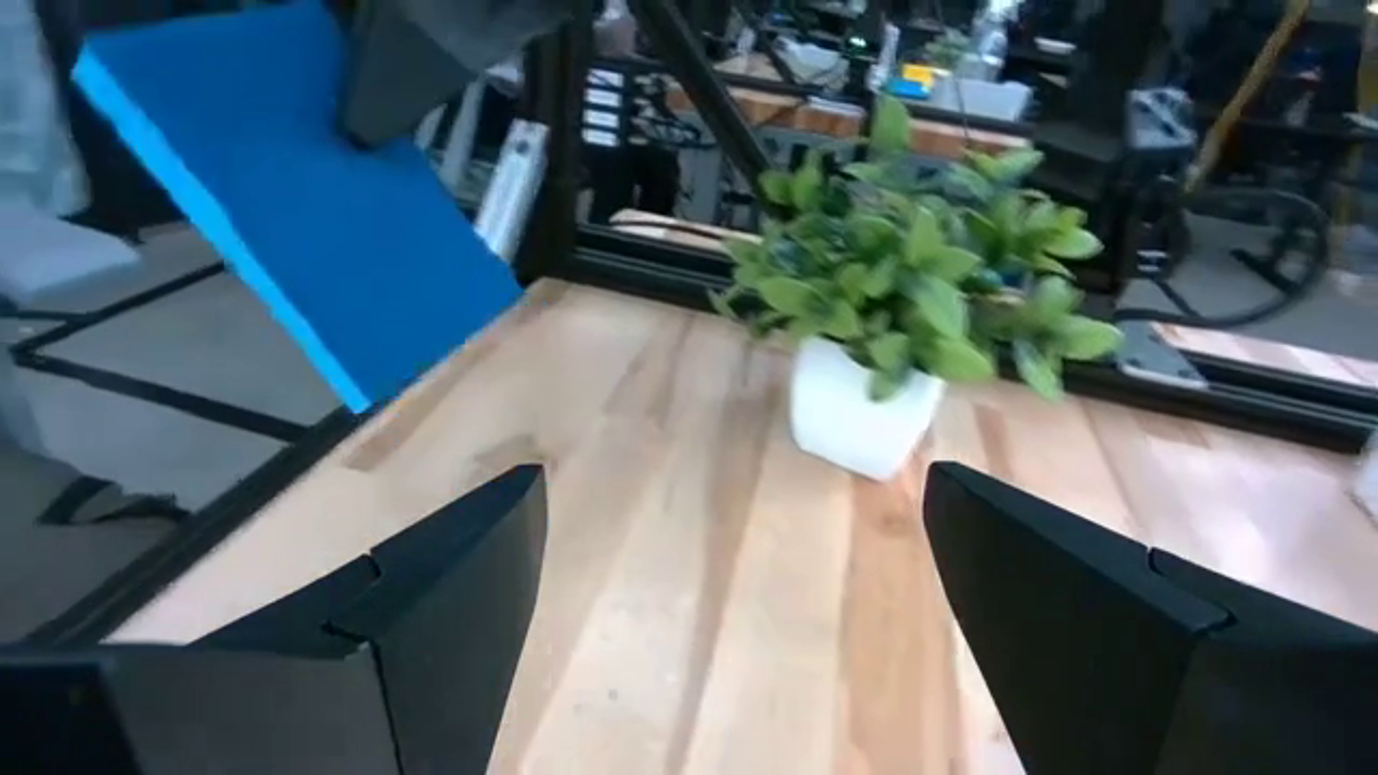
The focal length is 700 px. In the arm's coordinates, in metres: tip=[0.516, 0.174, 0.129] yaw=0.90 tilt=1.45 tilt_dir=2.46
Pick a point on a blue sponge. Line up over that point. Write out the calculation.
Blue sponge: pixel (332, 222)
Spot straight below the gripper: below the image
Error right in the image ≈ -0.104 m
Error up in the image ≈ 0.091 m
Image right, in the arm's axes = (cos(yaw), sin(yaw)) = (cos(0.90), sin(0.90)) = (0.622, 0.783)
Image up, in the arm's axes = (-sin(yaw), cos(yaw)) = (-0.783, 0.622)
Move = error right * image right + error up * image up = -0.104 * (0.622, 0.783) + 0.091 * (-0.783, 0.622) = (-0.136, -0.025) m
Target = tip + move = (0.516, 0.174) + (-0.136, -0.025) = (0.380, 0.149) m
Distance to move = sqrt((-0.136)^2 + (-0.025)^2) = 0.138 m
Lined up to begin with (within 0.02 m)? 0.138 >= 0.02, so no
